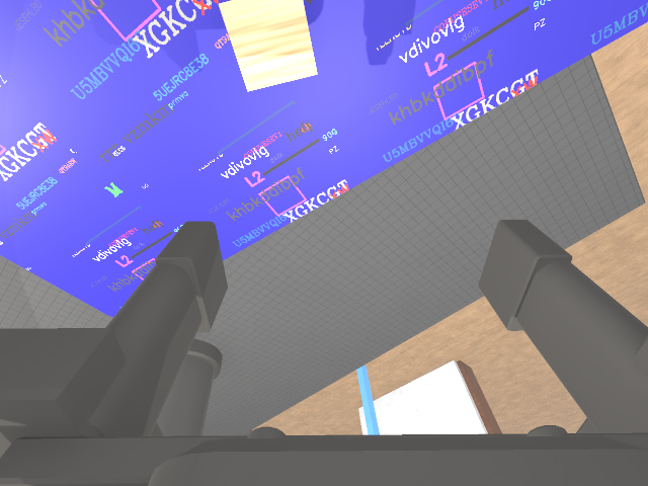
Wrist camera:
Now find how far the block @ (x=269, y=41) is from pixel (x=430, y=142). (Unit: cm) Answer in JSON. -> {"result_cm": 15.7}
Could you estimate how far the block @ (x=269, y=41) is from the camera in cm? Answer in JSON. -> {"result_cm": 18.1}
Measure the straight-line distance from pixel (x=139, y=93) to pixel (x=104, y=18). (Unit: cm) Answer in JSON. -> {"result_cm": 4.5}
